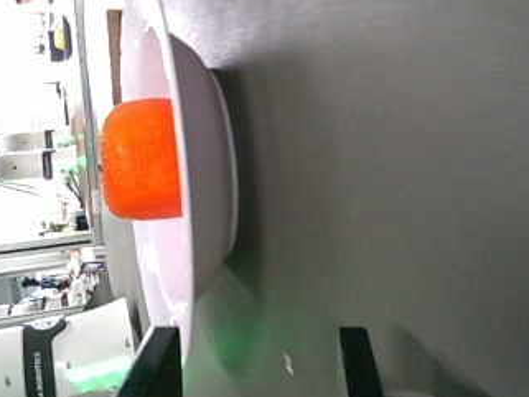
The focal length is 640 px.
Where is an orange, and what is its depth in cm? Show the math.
Position in the image: (139, 145)
Endpoints: (137, 101), (143, 218)
Apparent span = sqrt((143 - 137)^2 + (218 - 101)^2) = 117 px
Physical span ≈ 6.2 cm
Distance from the camera = focal length * physical span / apparent span = 640 * 6.2 / 117 = 33.9 cm
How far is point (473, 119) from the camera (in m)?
0.132
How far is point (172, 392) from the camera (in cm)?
15.2
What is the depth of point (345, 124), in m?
0.191
